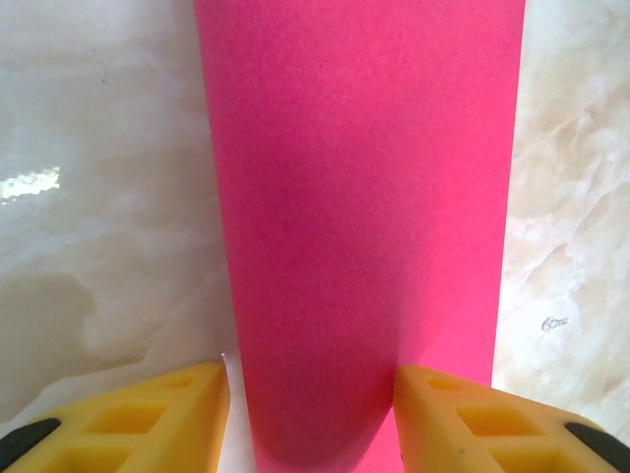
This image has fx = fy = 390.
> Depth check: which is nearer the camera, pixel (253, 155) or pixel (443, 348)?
pixel (253, 155)
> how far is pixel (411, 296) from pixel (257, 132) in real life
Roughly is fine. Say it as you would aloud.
six centimetres
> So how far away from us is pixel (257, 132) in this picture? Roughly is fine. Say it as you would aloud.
seven centimetres
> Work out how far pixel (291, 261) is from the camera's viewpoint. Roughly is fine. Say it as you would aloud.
eight centimetres
